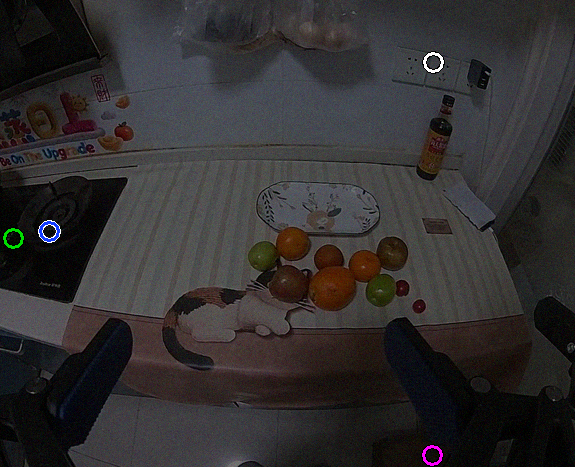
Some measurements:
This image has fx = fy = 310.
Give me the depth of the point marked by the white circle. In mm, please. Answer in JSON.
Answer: {"answer_mm": 585}
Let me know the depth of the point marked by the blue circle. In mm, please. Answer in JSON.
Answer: {"answer_mm": 607}
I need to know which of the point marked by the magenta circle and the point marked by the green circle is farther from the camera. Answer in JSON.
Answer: {"answer": "point marked by the magenta circle"}
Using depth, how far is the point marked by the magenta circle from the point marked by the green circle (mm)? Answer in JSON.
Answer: {"answer_mm": 1605}
